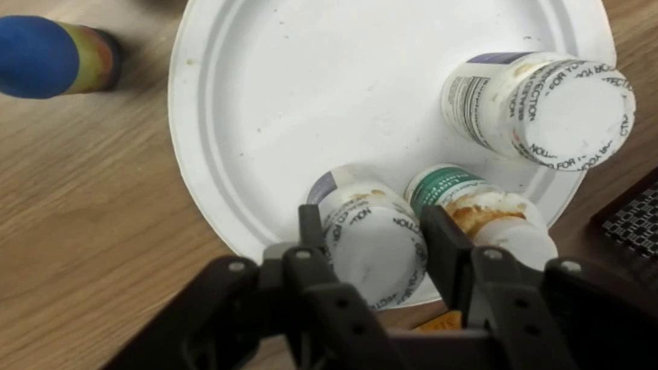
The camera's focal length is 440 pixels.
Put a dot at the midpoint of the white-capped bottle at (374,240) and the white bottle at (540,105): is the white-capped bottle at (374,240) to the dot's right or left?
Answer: left
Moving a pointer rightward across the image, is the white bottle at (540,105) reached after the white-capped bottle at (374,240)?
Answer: yes
